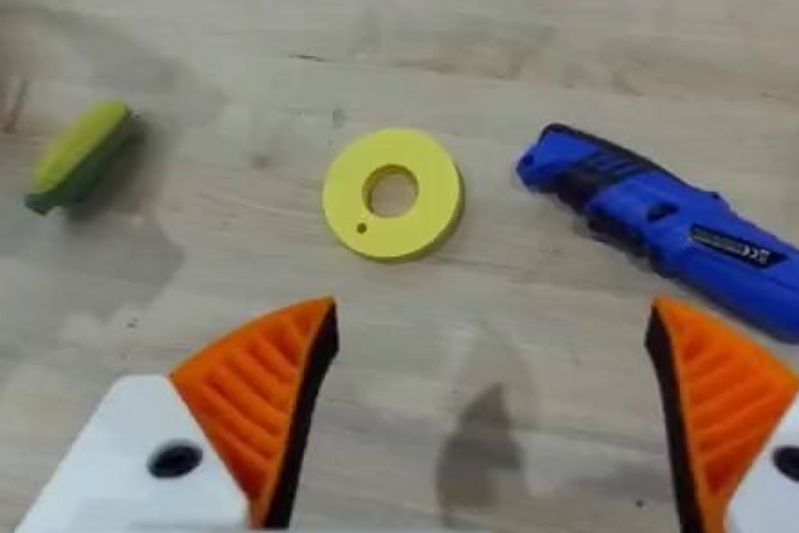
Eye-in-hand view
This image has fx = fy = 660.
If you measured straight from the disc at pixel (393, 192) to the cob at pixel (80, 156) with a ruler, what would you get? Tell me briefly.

Roughly 21.2 centimetres.

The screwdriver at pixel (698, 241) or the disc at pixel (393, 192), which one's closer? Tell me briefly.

The screwdriver is closer to the camera.

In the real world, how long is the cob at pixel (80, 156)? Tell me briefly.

It comes to about 9.3 centimetres.

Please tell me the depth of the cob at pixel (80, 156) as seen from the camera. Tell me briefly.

Estimated at 44.3 centimetres.

